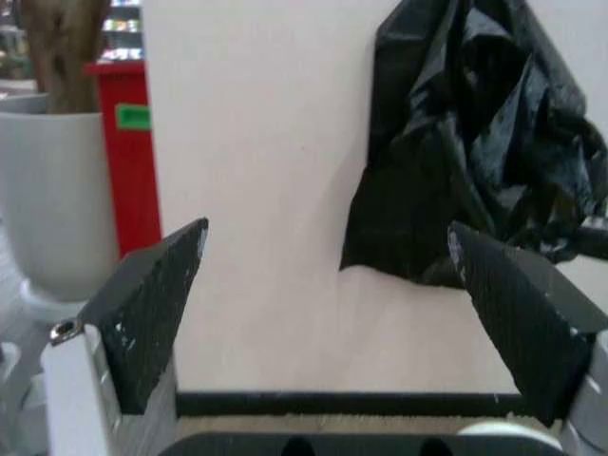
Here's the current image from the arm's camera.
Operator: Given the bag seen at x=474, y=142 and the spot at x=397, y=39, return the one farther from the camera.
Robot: the spot at x=397, y=39
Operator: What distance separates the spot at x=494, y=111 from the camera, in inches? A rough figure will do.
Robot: ~16 in
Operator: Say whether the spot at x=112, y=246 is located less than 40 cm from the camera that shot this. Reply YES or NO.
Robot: NO
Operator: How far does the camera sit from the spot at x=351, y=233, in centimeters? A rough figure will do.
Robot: ~60 cm
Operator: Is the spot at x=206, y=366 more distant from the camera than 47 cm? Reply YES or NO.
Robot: YES
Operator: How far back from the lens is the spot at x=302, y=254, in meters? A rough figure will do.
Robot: ~0.63 m
